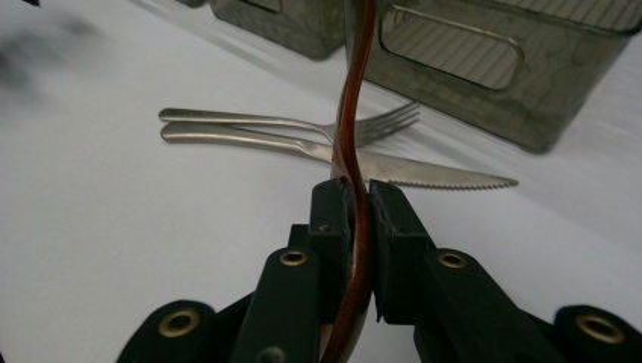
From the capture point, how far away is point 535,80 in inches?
6.37

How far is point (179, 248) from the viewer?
0.181m

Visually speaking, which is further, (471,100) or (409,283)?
(471,100)

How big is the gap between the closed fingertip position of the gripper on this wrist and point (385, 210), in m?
0.029

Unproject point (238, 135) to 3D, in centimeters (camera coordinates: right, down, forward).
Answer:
(-5.5, -3.2, 22.2)

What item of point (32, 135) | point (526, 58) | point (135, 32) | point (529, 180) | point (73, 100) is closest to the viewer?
point (526, 58)

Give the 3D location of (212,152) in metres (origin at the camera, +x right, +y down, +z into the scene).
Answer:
(-0.072, -0.021, 0.221)

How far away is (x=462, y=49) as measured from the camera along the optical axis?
0.252 metres

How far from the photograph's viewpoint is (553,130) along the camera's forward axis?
17.4 centimetres

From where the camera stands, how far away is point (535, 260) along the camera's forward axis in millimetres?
155

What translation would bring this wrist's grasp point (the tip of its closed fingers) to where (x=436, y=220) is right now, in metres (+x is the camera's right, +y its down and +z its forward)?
(0.053, 0.011, 0.061)

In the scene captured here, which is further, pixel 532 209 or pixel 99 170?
pixel 99 170

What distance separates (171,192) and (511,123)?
0.678 ft

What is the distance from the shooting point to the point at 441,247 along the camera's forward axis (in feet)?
0.540

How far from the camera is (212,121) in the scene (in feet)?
0.769

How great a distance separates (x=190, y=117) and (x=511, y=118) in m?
0.211

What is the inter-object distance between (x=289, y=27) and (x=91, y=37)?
227mm

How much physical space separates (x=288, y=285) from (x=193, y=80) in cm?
25.2

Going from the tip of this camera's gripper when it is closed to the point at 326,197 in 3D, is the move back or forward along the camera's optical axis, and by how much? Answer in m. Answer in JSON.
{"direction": "back", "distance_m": 0.020}

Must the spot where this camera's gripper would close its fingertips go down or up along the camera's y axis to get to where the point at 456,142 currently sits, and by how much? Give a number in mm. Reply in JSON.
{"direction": "up", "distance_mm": 33}

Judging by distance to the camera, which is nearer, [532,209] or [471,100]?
[532,209]

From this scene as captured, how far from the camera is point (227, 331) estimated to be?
0.204 ft

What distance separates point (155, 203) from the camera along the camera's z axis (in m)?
0.202

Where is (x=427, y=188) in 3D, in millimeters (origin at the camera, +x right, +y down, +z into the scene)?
(61, 3, 186)

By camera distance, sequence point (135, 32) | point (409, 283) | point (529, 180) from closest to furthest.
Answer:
point (409, 283) → point (529, 180) → point (135, 32)

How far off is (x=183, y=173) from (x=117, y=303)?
0.084 m

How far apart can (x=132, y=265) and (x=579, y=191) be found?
24.4 centimetres
